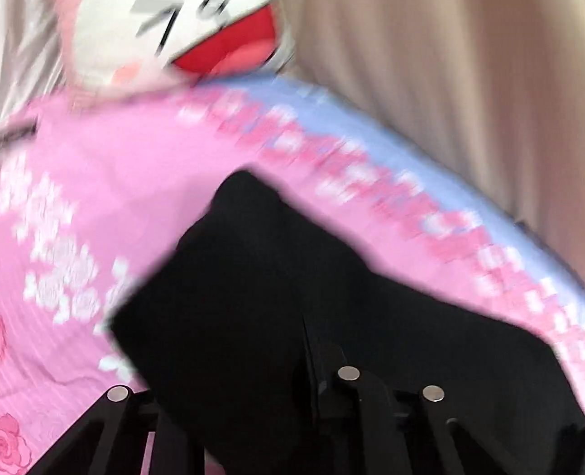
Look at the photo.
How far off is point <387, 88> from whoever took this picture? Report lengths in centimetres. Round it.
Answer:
35 centimetres
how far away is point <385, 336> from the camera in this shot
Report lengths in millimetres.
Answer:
158 millimetres
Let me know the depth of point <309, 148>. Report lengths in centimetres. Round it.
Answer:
31 centimetres
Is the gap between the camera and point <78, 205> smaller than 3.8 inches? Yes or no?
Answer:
no
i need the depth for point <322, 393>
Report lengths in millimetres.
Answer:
76 millimetres
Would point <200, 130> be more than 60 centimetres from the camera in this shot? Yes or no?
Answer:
no
